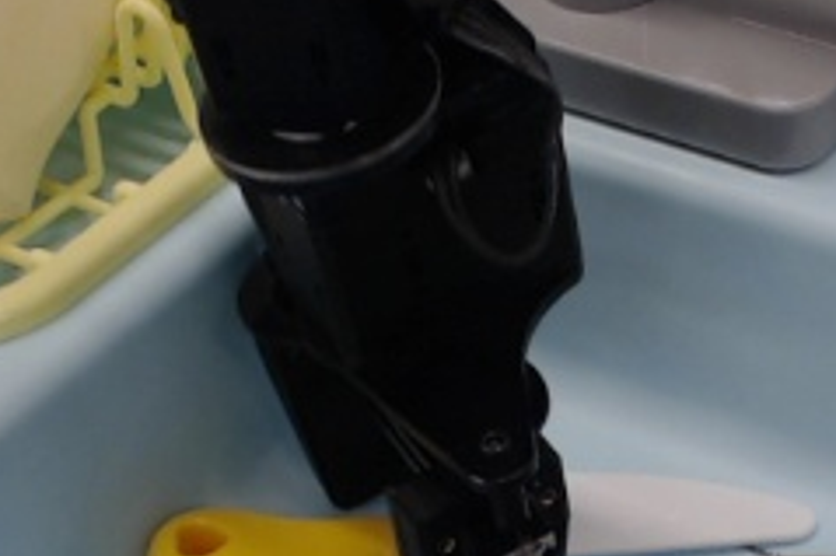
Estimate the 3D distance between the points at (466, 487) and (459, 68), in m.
0.07
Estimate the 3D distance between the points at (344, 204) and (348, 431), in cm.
9.6
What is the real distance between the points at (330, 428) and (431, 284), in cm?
7.4
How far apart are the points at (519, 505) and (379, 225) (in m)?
0.05
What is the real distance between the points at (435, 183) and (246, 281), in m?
0.07
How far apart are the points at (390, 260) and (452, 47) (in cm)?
3.6
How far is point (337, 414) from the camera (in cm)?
42.2
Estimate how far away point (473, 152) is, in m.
0.34
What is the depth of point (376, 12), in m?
0.32
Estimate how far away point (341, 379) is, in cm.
41.7
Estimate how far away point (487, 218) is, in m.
0.35
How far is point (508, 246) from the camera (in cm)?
36.0
